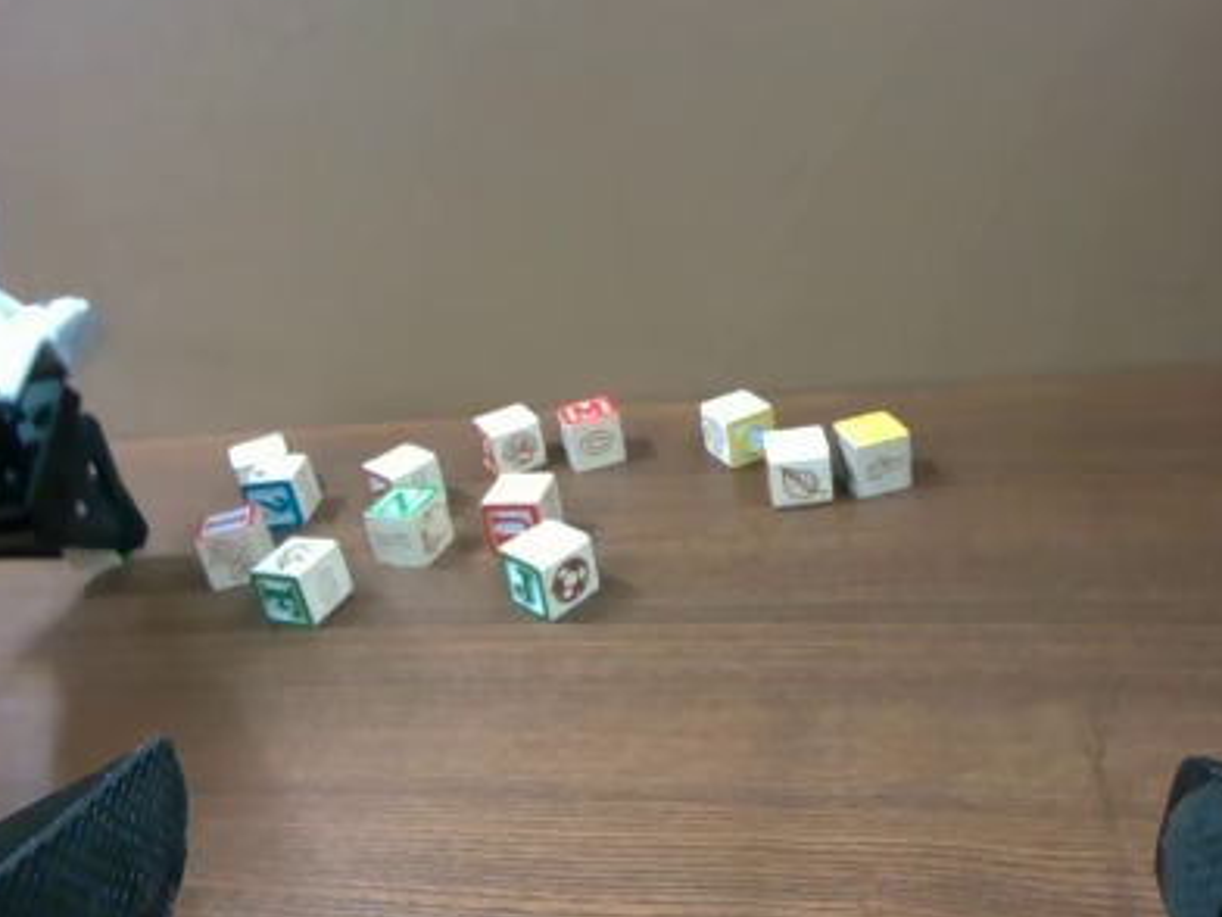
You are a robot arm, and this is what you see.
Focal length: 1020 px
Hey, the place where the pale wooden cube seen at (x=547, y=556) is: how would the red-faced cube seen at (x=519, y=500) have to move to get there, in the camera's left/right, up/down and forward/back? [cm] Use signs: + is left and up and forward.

(-1.9, -2.1, -4.7)

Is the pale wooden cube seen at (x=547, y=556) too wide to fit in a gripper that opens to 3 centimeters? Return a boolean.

True

